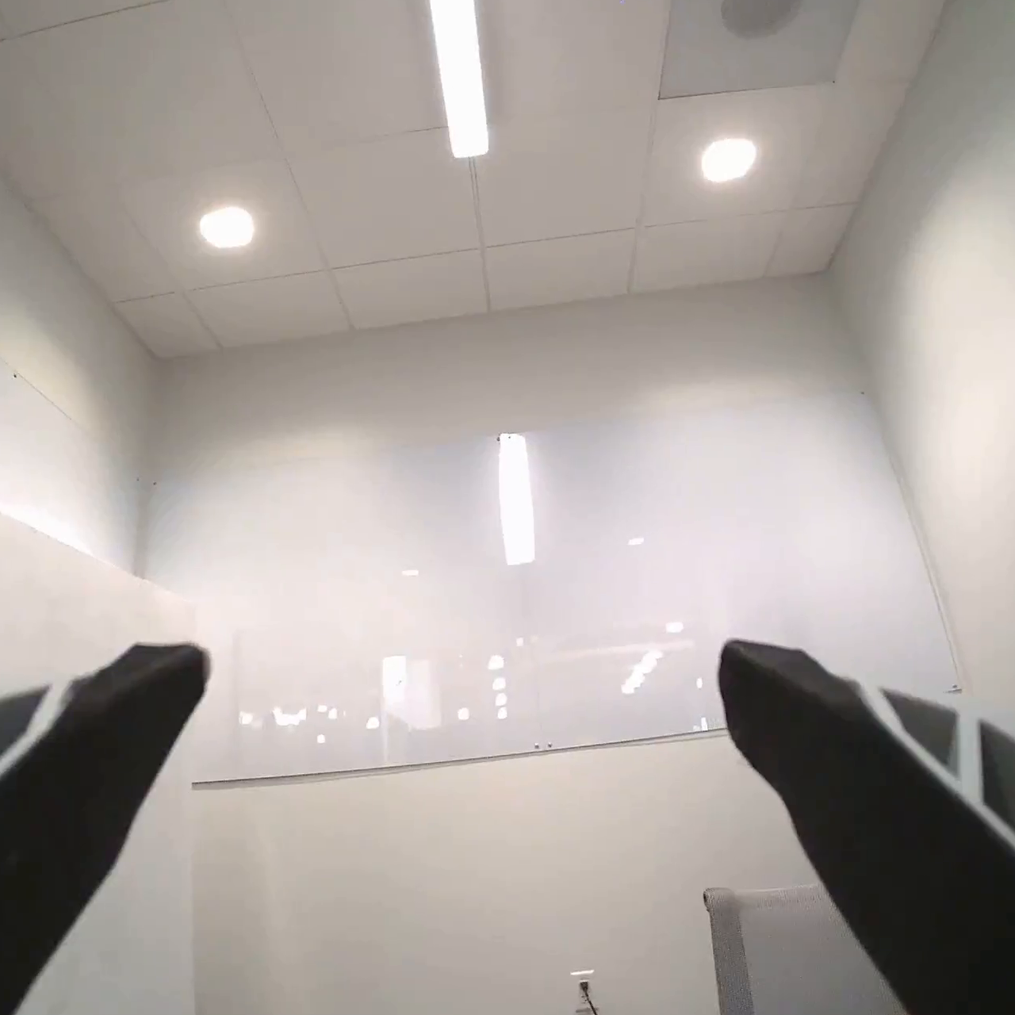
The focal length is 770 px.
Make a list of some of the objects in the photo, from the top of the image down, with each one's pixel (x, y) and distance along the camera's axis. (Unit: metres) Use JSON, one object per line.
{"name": "round recessed light", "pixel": [725, 159], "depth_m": 2.702}
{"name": "round recessed light", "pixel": [227, 227], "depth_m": 2.760}
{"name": "linear ceiling light", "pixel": [516, 511], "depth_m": 3.017}
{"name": "wall-mounted whiteboard", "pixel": [365, 610], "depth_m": 2.912}

